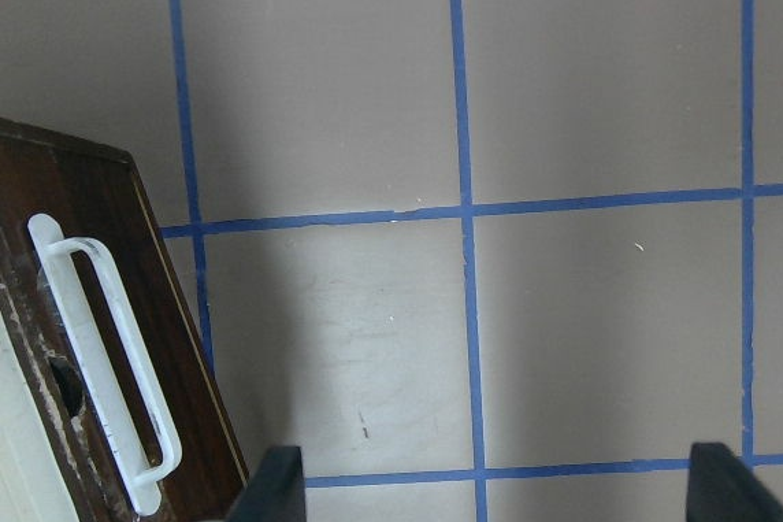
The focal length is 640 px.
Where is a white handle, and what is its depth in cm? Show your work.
Pixel: (141, 477)
Endpoints: (69, 239), (157, 479)
Apparent span = sqrt((157 - 69)**2 + (479 - 239)**2) = 256 px
True span ~ 15.9 cm
Distance = focal length * true span / apparent span = 640 * 15.9 / 256 = 39.8 cm
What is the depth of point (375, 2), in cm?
52.7
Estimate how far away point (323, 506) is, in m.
0.579
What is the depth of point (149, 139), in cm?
54.3
